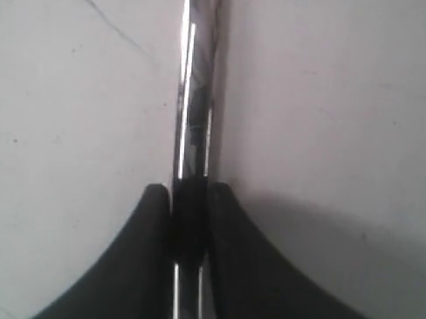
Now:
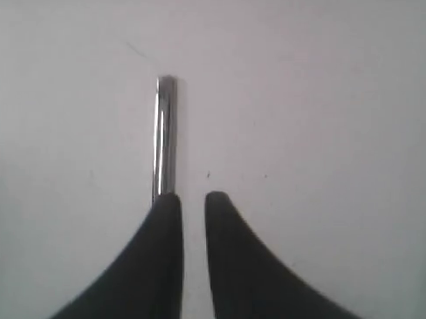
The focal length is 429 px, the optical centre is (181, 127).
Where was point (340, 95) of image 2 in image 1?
out of view
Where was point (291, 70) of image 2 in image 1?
out of view
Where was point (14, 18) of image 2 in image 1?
out of view
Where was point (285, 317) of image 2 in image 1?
on the gripper
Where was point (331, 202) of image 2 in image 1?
out of view
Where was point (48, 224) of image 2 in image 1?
out of view
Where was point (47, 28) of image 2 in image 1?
out of view
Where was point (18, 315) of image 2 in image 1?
out of view
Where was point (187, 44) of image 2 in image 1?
out of view
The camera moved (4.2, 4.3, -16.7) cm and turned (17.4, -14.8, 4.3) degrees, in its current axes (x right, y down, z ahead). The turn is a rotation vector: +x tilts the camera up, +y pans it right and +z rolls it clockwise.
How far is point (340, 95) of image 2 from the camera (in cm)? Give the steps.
Same point in image 1: out of view, so can't triangulate
Estimated depth ≈ 24.6 cm
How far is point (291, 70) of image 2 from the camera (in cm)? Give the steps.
Same point in image 1: out of view, so can't triangulate
Estimated depth ≈ 26.2 cm
